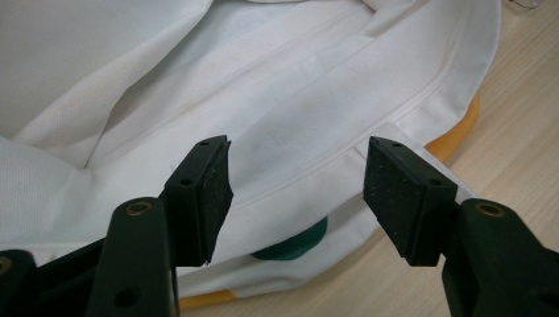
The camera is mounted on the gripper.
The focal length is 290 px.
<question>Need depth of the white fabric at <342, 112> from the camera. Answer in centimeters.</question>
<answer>Depth: 16.6 centimeters.</answer>
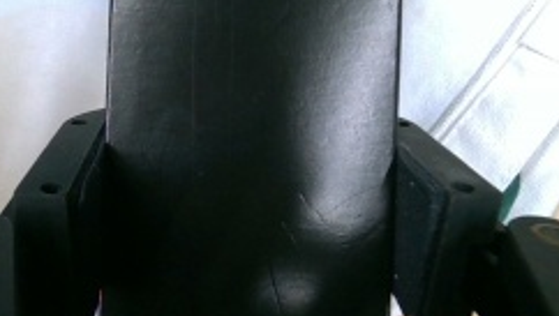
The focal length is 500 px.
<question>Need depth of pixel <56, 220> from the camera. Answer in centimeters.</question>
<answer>Depth: 7.0 centimeters.</answer>
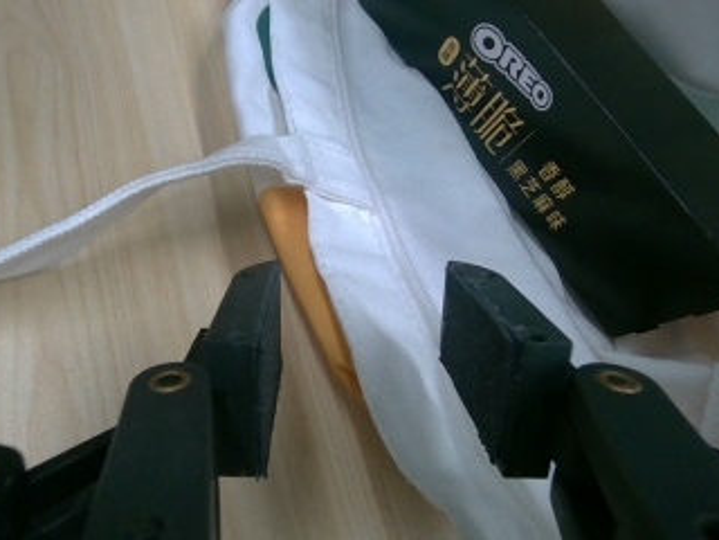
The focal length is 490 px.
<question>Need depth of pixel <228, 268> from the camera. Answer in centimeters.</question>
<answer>Depth: 15.4 centimeters.</answer>
